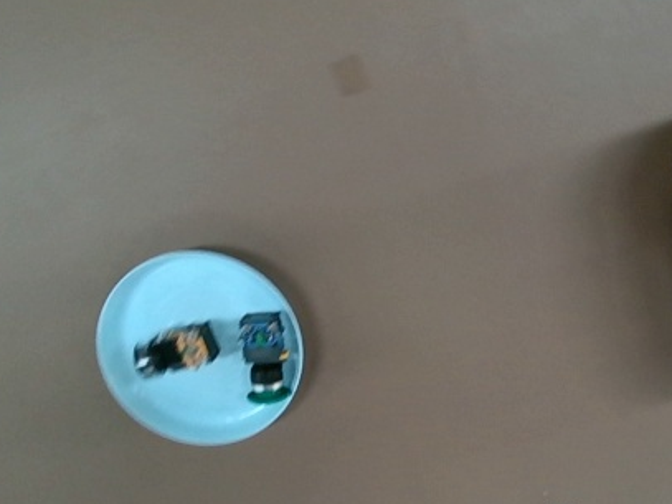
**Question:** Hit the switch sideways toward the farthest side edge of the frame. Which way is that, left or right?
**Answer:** Right

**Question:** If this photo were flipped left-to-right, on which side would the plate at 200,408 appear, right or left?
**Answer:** Right

